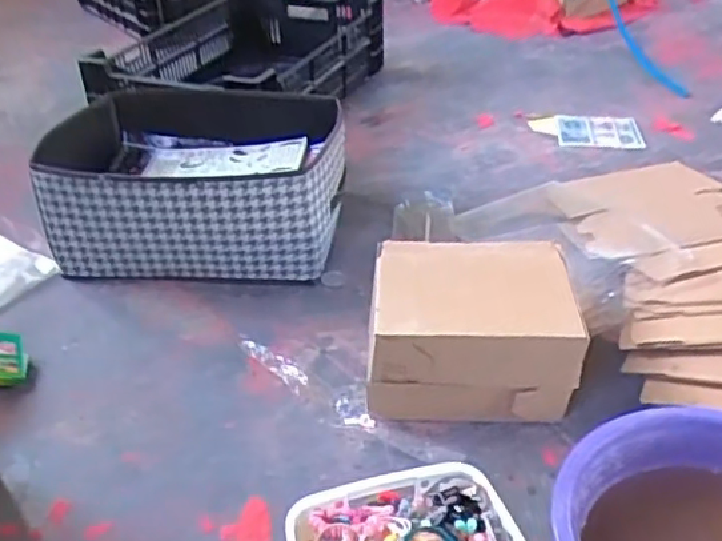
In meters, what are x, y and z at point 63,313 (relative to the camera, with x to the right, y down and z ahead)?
(-0.445, 0.065, 1.126)

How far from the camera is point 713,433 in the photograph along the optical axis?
0.744m

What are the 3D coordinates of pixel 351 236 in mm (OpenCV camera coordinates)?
(-17, -57, 1261)

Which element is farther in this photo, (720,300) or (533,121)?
(533,121)

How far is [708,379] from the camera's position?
848 mm

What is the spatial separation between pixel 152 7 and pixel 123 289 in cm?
157.0

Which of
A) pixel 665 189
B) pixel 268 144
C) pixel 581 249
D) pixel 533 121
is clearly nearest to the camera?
pixel 581 249

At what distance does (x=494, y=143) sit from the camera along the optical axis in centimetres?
154.6

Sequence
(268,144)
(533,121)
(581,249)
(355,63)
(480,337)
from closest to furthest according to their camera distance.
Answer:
1. (480,337)
2. (581,249)
3. (268,144)
4. (533,121)
5. (355,63)

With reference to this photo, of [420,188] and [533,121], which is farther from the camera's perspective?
[533,121]

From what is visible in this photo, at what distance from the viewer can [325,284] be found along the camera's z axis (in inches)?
45.87

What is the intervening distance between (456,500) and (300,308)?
0.480 metres

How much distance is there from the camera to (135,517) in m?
0.799

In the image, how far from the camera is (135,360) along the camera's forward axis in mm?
1023

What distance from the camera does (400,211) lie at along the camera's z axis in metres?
1.307

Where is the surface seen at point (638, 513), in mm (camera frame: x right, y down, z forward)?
(273, 239, 741)

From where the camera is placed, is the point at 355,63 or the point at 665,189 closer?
the point at 665,189

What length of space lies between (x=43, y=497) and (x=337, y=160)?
0.618m

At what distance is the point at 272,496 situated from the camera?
81.9 centimetres

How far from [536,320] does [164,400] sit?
1.551 ft

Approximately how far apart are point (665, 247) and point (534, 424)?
33.5cm

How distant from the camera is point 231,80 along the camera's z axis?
1.412 meters

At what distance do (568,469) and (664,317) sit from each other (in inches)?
12.56
